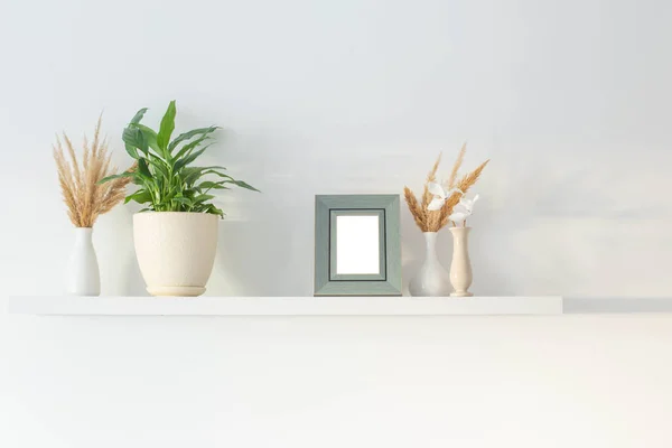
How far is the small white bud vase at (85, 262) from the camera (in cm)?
160.5
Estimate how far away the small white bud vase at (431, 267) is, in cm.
161.6
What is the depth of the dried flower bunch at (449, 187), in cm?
164.4
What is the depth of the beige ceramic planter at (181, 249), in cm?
155.8
